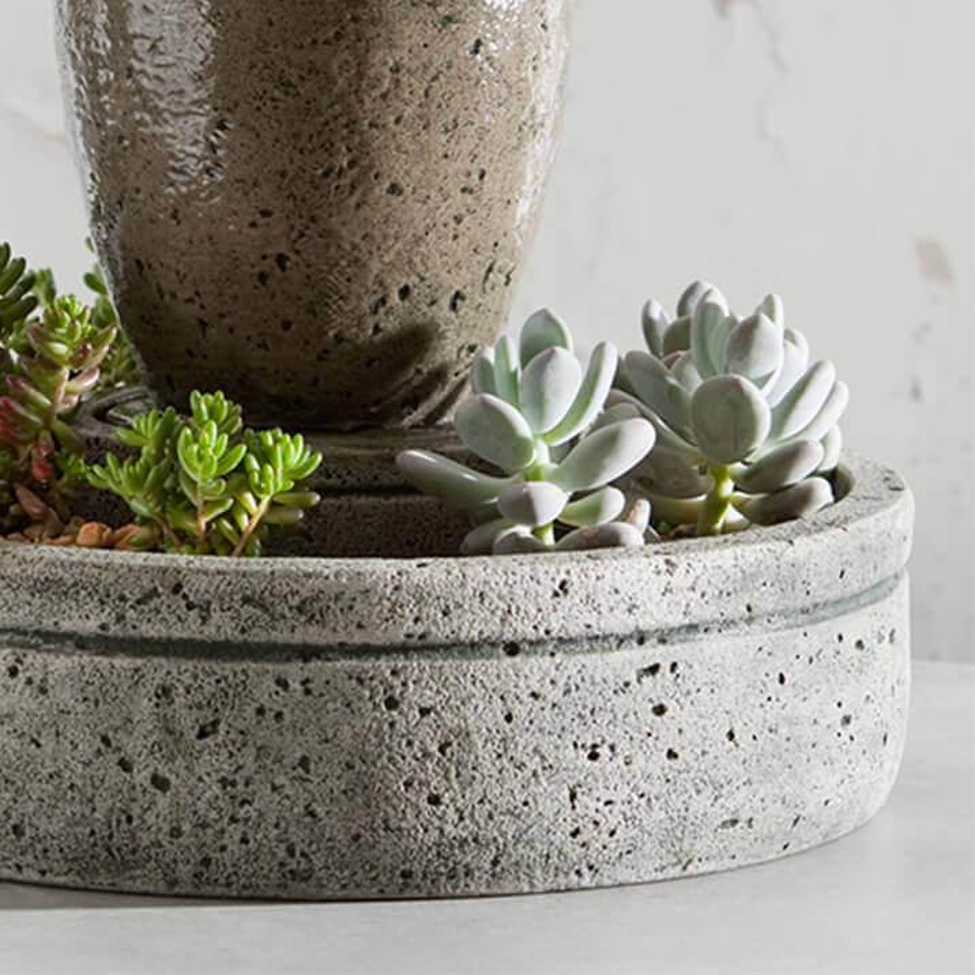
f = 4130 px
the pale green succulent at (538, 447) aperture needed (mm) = 78
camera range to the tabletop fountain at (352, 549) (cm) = 139
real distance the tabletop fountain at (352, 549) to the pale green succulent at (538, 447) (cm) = 10
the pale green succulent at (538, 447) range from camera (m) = 1.32
